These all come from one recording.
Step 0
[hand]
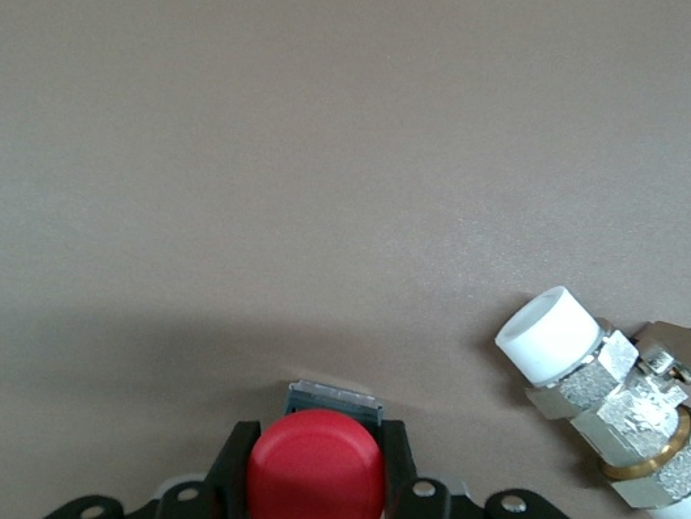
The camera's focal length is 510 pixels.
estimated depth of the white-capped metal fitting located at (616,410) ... 170 mm
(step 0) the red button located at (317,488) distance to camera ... 131 mm
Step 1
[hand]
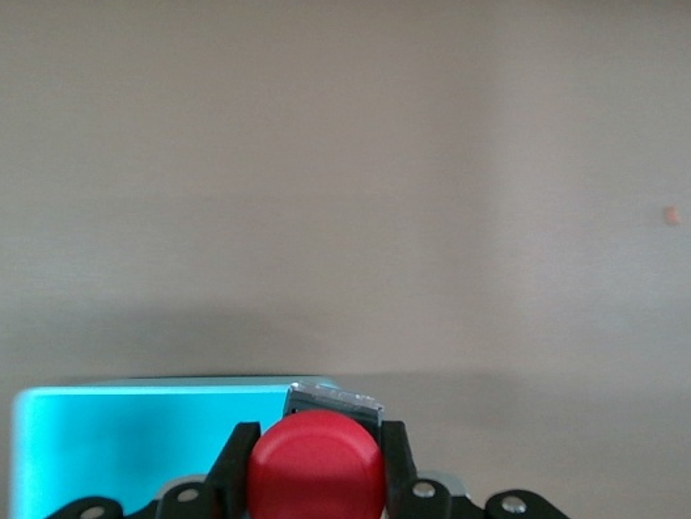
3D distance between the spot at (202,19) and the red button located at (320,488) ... 286 mm
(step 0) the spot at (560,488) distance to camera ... 202 mm
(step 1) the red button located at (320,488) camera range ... 129 mm
